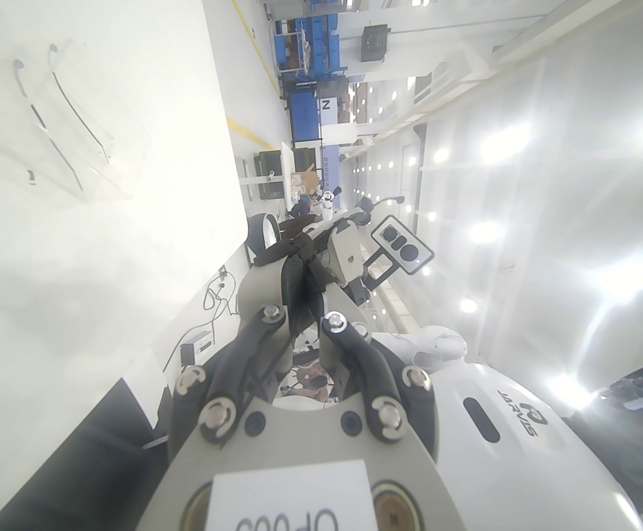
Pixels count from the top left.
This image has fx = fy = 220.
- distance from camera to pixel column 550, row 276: 333.5 cm
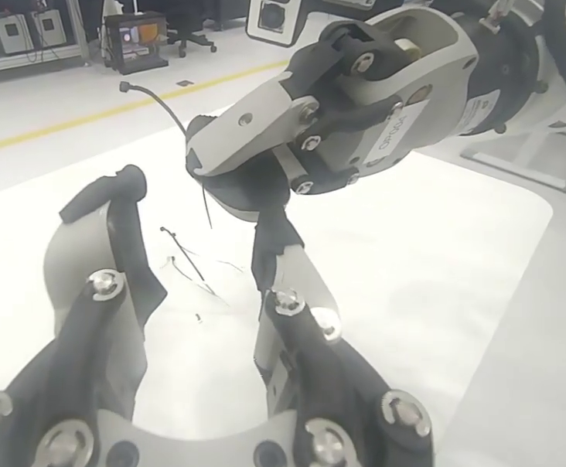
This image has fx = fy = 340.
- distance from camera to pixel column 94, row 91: 235.8 cm
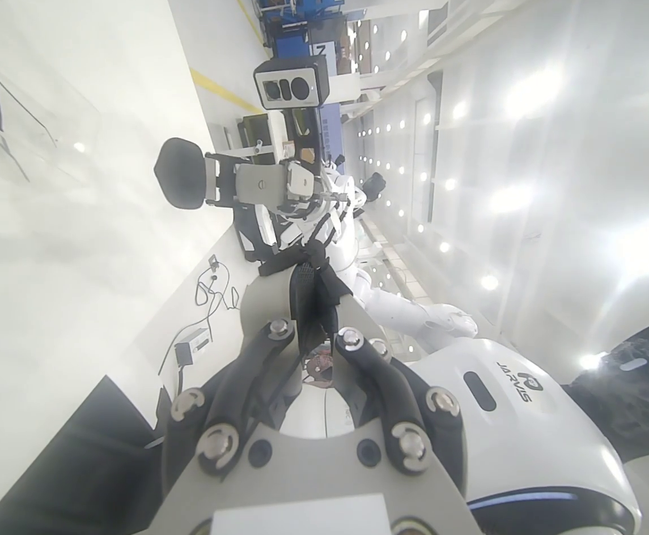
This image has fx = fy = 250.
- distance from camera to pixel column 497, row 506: 32.0 cm
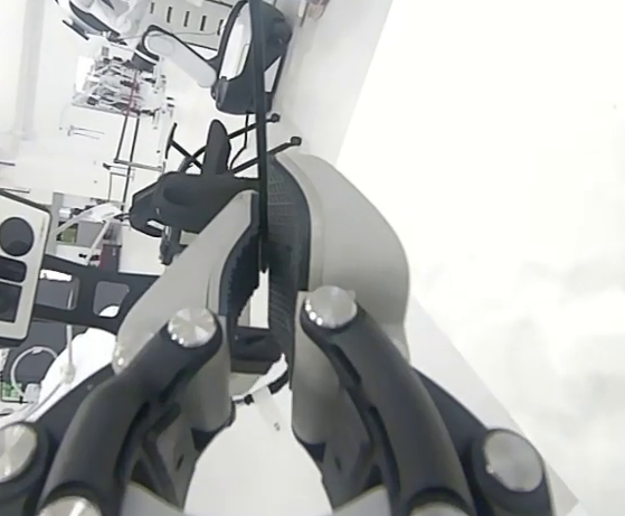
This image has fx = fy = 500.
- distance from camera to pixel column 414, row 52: 47.1 cm
